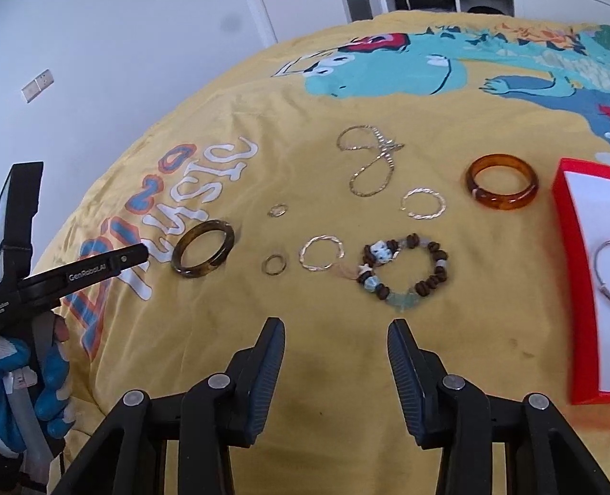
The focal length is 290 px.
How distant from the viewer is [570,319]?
13.7 centimetres

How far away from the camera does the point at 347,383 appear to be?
0.574 ft

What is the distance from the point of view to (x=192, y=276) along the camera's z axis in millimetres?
281

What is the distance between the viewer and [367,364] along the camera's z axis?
0.179 metres

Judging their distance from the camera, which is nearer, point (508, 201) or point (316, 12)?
point (508, 201)

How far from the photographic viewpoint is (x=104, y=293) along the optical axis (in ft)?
1.003

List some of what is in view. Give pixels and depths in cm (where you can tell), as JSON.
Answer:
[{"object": "yellow bedspread", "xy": [244, 107], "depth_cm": 53.4}, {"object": "amber translucent bangle", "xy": [503, 188]}, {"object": "thin silver chain necklace", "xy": [384, 151]}]

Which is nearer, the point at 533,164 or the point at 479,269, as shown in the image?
the point at 479,269

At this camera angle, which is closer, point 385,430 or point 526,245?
point 385,430

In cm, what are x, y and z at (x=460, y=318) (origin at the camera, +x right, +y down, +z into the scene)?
(10.5, 4.8, 17.6)

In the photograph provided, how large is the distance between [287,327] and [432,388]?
157 mm

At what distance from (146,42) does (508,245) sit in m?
1.947

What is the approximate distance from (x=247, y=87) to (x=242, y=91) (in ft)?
0.080

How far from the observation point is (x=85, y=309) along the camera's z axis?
0.988 ft

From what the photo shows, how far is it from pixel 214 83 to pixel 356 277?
91.3cm

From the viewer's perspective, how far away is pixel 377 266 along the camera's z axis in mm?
226

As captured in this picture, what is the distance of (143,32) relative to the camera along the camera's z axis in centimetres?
118.8

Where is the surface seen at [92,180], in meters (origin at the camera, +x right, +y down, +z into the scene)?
(-1.132, -0.348, 1.229)
